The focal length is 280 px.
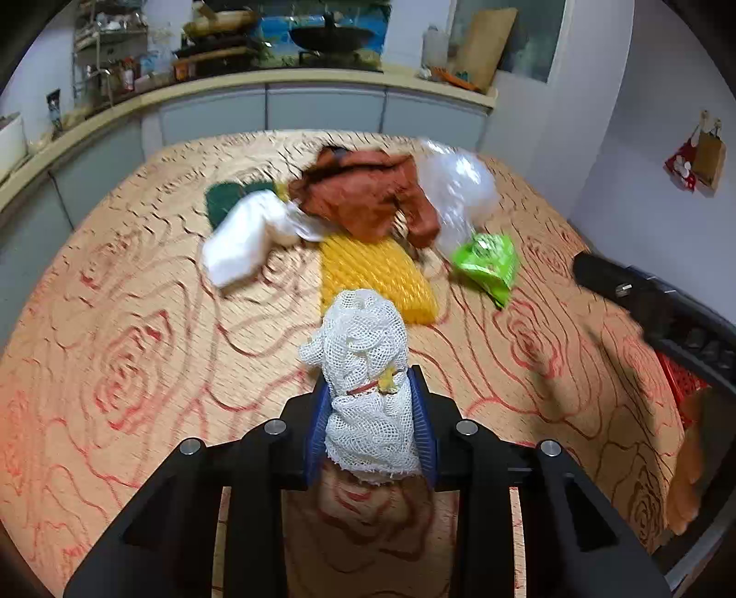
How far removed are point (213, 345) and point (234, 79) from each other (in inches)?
33.70

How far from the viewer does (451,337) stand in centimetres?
16.6

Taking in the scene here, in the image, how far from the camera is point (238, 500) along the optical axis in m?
0.047

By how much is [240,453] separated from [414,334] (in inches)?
4.80

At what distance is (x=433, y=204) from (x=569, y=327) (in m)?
0.148

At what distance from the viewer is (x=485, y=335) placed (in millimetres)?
171

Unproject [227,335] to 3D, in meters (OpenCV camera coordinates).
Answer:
(-0.080, 0.017, 0.147)

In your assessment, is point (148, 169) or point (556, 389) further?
point (148, 169)

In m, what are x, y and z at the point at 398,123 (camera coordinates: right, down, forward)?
(0.100, -0.592, 0.783)

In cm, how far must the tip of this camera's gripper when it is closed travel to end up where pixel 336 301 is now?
4.0

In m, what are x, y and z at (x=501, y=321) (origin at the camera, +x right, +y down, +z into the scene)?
(0.092, 0.011, 0.180)

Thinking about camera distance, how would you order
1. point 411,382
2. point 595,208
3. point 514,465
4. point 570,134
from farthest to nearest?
point 595,208 → point 570,134 → point 411,382 → point 514,465

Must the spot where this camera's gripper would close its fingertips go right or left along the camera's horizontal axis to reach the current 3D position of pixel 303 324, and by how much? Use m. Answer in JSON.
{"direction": "left", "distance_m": 0.037}

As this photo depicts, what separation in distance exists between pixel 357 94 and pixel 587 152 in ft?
2.562

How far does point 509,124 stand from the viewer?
70.1cm

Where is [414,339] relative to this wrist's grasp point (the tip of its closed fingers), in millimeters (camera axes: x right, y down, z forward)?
(27, -15, 31)

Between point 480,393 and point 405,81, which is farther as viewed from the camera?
point 405,81

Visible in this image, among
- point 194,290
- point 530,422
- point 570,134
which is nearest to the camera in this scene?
point 530,422

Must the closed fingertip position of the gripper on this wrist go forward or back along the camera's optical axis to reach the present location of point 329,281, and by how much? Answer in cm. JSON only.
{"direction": "forward", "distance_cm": 3.3}

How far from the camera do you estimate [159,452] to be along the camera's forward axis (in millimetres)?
96

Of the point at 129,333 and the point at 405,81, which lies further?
the point at 405,81

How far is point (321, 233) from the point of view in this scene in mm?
192

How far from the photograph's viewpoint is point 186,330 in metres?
0.144

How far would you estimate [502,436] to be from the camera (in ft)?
0.415

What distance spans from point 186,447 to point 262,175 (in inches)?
11.67

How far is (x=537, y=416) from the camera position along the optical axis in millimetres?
135

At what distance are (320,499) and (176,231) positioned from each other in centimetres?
23.4
